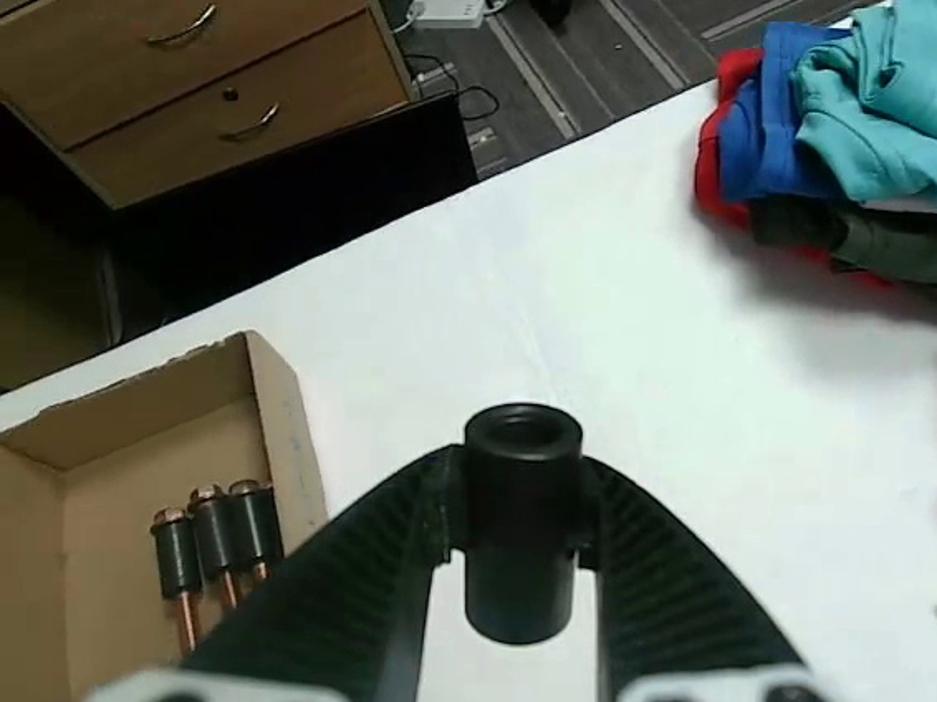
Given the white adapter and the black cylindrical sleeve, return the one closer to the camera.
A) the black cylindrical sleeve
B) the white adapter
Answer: A
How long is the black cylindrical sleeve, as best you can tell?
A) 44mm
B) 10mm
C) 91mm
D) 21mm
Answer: A
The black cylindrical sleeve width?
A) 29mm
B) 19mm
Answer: B
